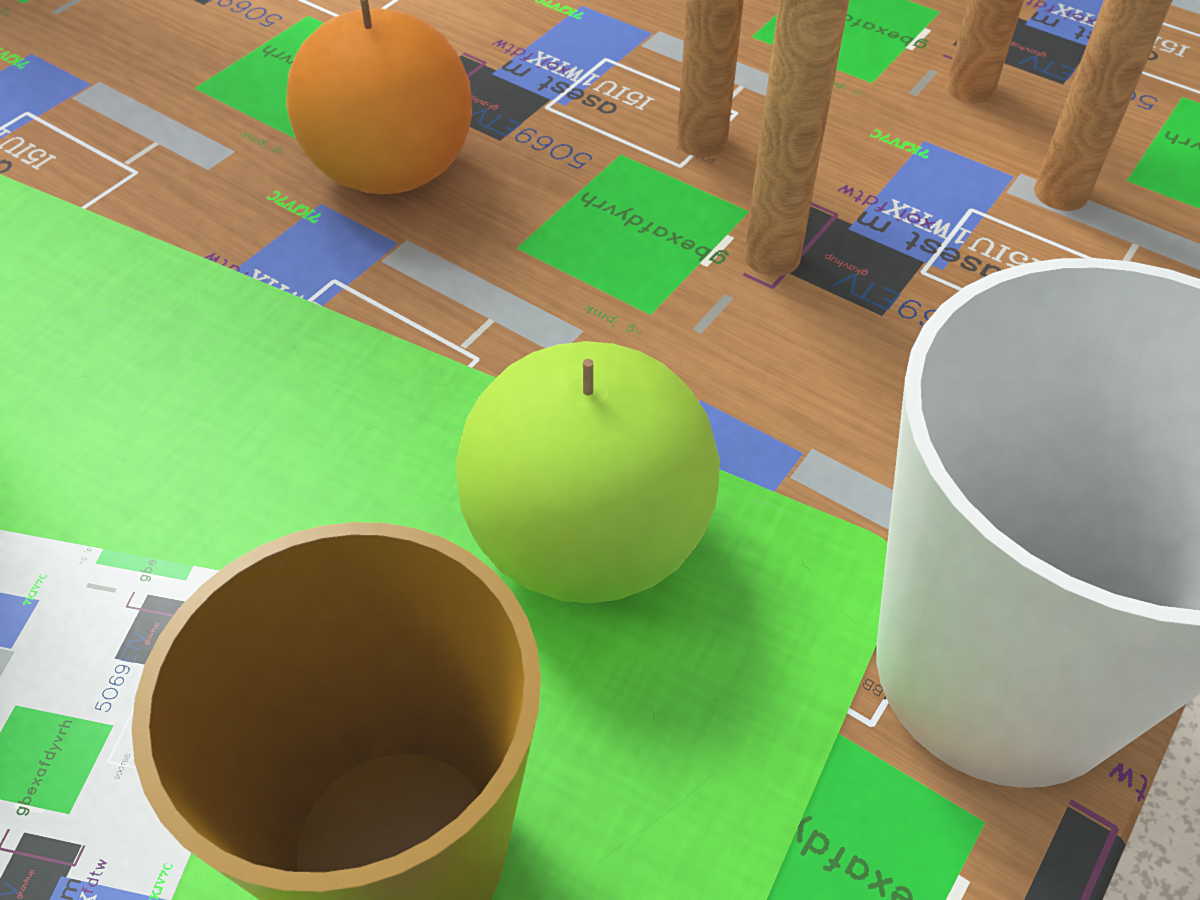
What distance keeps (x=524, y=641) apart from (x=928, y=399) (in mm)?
104

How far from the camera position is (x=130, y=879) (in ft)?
0.89

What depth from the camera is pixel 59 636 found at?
31.0 cm

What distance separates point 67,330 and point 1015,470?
291mm

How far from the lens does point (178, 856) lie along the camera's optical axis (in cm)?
27.4

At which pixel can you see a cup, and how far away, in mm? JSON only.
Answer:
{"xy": [1075, 484], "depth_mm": 295}

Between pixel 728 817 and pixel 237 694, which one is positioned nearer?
pixel 237 694

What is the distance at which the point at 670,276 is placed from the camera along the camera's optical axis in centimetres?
39.8

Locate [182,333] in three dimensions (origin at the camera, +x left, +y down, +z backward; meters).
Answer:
(0.134, -0.037, -0.379)

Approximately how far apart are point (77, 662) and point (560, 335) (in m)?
0.17

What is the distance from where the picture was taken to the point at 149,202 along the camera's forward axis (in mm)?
420

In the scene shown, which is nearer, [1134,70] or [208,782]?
[208,782]

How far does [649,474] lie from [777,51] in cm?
14.1

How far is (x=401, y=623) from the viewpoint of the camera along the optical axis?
25.1 cm

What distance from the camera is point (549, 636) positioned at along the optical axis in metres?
0.31

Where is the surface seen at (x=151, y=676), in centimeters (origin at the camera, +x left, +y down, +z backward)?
(8.1, 4.1, -21.2)

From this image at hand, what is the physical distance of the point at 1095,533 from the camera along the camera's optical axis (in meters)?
0.30

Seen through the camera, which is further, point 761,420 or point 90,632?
point 761,420
